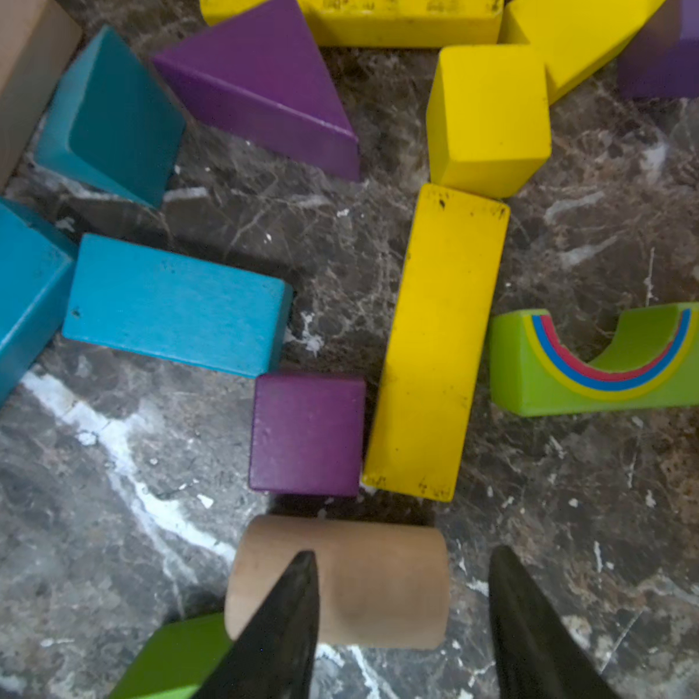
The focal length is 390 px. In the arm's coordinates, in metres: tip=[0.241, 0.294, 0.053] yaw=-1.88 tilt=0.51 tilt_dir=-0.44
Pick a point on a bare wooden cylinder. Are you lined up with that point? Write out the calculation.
Bare wooden cylinder: pixel (383, 564)
Spot straight below the gripper: (398, 528)
Error right in the image ≈ -0.004 m
Error up in the image ≈ -0.007 m
Image right, in the arm's axes = (cos(yaw), sin(yaw)) = (cos(-1.88), sin(-1.88)) = (-0.304, -0.953)
Image up, in the arm's axes = (-sin(yaw), cos(yaw)) = (0.953, -0.304)
Move = error right · image right + error up · image up = -0.004 · (-0.304, -0.953) + (-0.007) · (0.953, -0.304) = (-0.005, 0.006) m
New position = tip + move = (0.241, 0.294) + (-0.005, 0.006) = (0.236, 0.300) m
Length of the move = √((-0.005)² + 0.006²) = 0.008 m
Lined up (within 0.02 m)? 0.008 < 0.02, so yes
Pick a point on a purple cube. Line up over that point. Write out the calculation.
Purple cube: pixel (309, 409)
Spot straight below the gripper: (398, 528)
Error right in the image ≈ -0.025 m
Error up in the image ≈ 0.035 m
Image right, in the arm's axes = (cos(yaw), sin(yaw)) = (cos(-1.88), sin(-1.88)) = (-0.304, -0.953)
Image up, in the arm's axes = (-sin(yaw), cos(yaw)) = (0.953, -0.304)
Move = error right · image right + error up · image up = -0.025 · (-0.304, -0.953) + 0.035 · (0.953, -0.304) = (0.041, 0.013) m
New position = tip + move = (0.241, 0.294) + (0.041, 0.013) = (0.282, 0.307) m
Length of the move = √(0.041² + 0.013²) = 0.043 m
Lined up to begin with (within 0.02 m)? 0.043 ≥ 0.02, so no
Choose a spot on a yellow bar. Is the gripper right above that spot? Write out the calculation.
Yellow bar: pixel (457, 239)
Spot straight below the gripper: (398, 528)
Error right in the image ≈ 0.017 m
Error up in the image ≈ 0.083 m
Image right, in the arm's axes = (cos(yaw), sin(yaw)) = (cos(-1.88), sin(-1.88)) = (-0.304, -0.953)
Image up, in the arm's axes = (-sin(yaw), cos(yaw)) = (0.953, -0.304)
Move = error right · image right + error up · image up = 0.017 · (-0.304, -0.953) + 0.083 · (0.953, -0.304) = (0.074, -0.041) m
New position = tip + move = (0.241, 0.294) + (0.074, -0.041) = (0.315, 0.253) m
Length of the move = √(0.074² + (-0.041)²) = 0.085 m
Lined up (within 0.02 m)? 0.085 ≥ 0.02, so no
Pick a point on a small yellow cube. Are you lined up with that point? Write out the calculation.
Small yellow cube: pixel (488, 103)
Spot straight below the gripper: (398, 528)
Error right in the image ≈ 0.022 m
Error up in the image ≈ 0.114 m
Image right, in the arm's axes = (cos(yaw), sin(yaw)) = (cos(-1.88), sin(-1.88)) = (-0.304, -0.953)
Image up, in the arm's axes = (-sin(yaw), cos(yaw)) = (0.953, -0.304)
Move = error right · image right + error up · image up = 0.022 · (-0.304, -0.953) + 0.114 · (0.953, -0.304) = (0.102, -0.056) m
New position = tip + move = (0.241, 0.294) + (0.102, -0.056) = (0.343, 0.238) m
Length of the move = √(0.102² + (-0.056)²) = 0.116 m
Lined up (within 0.02 m)? 0.116 ≥ 0.02, so no
